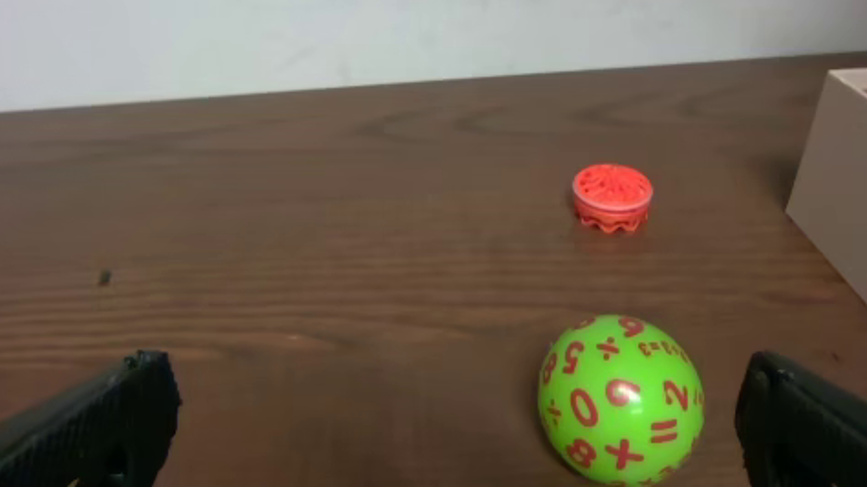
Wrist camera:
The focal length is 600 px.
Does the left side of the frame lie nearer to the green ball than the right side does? no
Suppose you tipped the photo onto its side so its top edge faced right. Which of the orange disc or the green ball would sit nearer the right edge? the orange disc
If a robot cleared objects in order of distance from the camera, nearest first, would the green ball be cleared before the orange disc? yes
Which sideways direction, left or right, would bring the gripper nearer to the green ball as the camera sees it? right
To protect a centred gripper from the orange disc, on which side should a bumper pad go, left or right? right
